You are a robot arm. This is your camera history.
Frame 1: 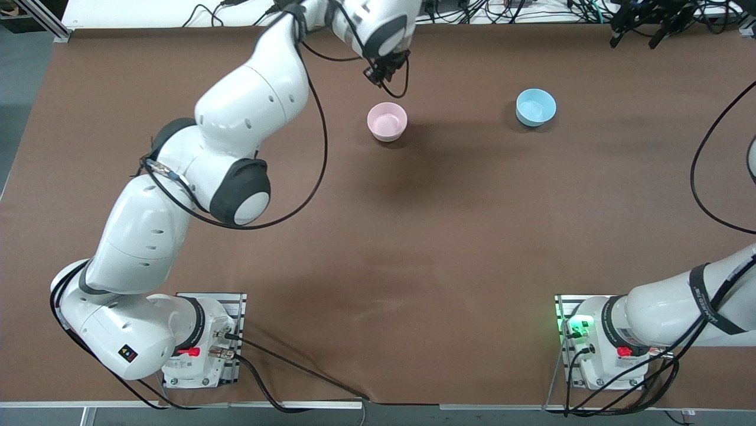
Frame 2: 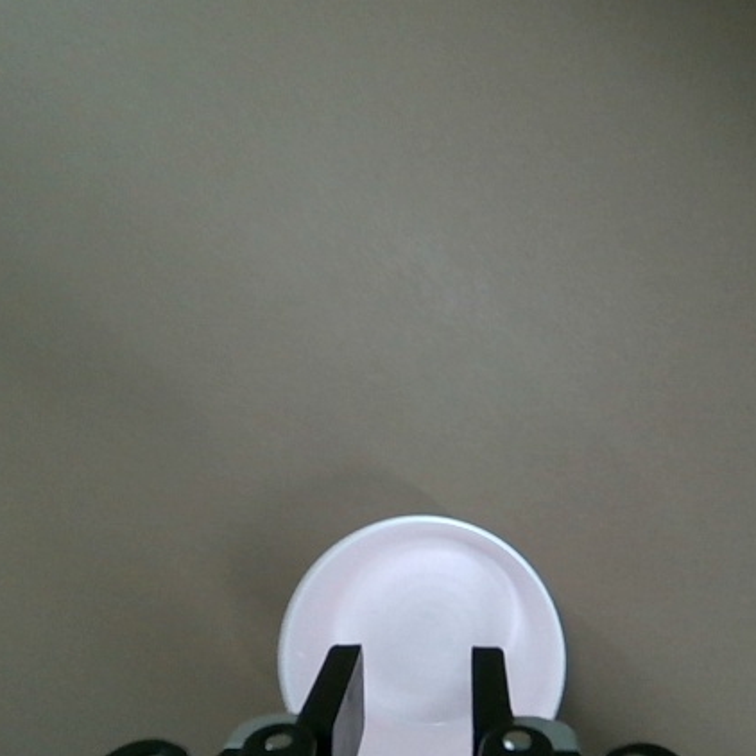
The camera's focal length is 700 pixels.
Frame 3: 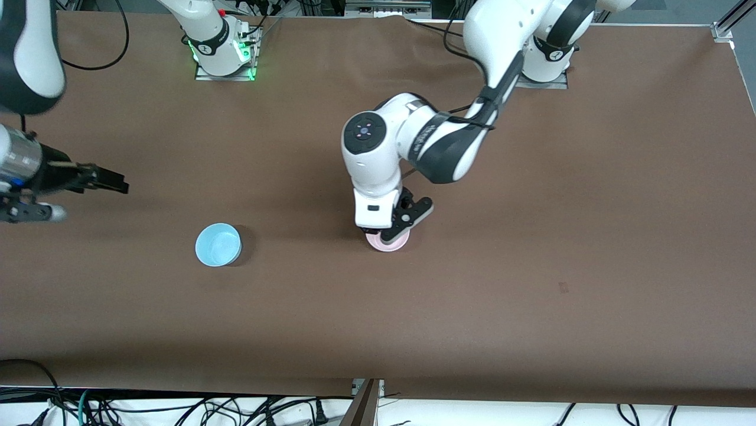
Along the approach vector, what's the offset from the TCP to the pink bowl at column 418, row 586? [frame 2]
The gripper's remaining advance to be level with the pink bowl at column 418, row 586 is 17.0 cm.
